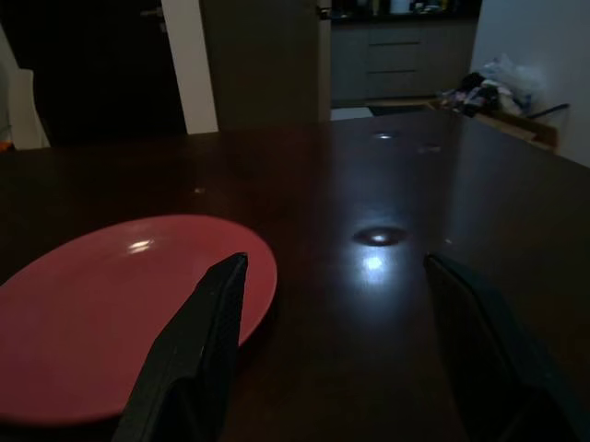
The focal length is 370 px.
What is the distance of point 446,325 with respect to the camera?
9.0 centimetres

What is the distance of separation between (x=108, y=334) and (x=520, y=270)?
0.32 metres

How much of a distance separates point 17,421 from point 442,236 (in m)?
0.34

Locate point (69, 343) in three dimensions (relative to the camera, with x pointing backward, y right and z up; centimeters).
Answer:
(-24.7, -15.2, -8.5)

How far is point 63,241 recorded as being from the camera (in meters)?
0.38

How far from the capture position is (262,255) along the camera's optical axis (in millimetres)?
299

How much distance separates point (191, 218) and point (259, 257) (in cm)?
9.7

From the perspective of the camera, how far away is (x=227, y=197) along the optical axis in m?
0.45

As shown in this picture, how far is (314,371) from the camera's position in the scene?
0.741 feet

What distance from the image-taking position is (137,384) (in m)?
0.07

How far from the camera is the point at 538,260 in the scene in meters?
0.31

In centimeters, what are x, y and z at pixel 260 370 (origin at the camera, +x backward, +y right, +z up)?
(-22.8, -2.2, -9.5)

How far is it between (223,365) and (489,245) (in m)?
0.32

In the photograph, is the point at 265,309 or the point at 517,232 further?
the point at 517,232

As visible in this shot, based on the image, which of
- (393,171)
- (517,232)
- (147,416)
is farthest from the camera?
(393,171)

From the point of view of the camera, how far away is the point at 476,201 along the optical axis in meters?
0.41

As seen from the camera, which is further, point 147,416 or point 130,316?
point 130,316

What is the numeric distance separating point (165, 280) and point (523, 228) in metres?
0.33

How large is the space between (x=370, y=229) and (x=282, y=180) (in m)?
0.16

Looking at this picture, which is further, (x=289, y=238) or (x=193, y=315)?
(x=289, y=238)

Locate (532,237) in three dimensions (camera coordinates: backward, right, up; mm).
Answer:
(-342, 217, -19)

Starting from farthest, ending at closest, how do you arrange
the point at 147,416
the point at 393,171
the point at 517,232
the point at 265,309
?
the point at 393,171, the point at 517,232, the point at 265,309, the point at 147,416

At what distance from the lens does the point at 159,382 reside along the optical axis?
6.6cm
